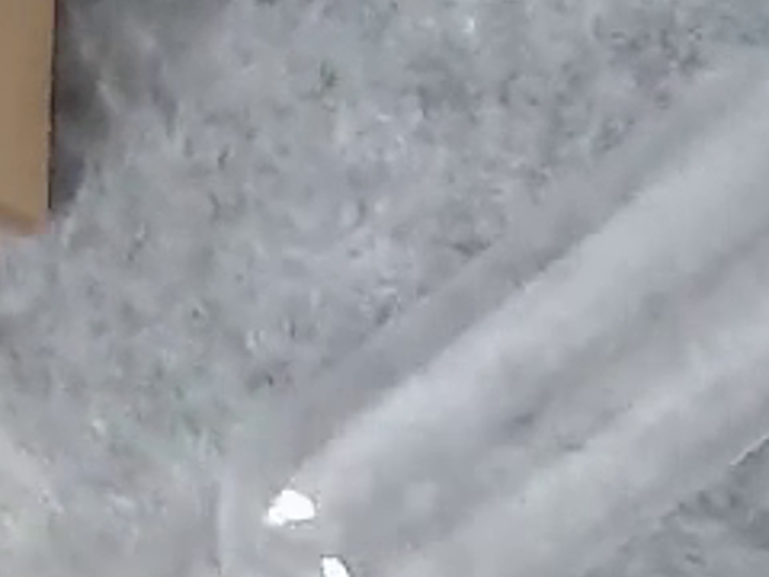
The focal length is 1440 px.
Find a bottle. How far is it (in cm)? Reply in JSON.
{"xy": [680, 302], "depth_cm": 20.9}
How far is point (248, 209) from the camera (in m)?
0.215
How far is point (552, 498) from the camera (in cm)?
21.0
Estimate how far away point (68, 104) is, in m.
0.218
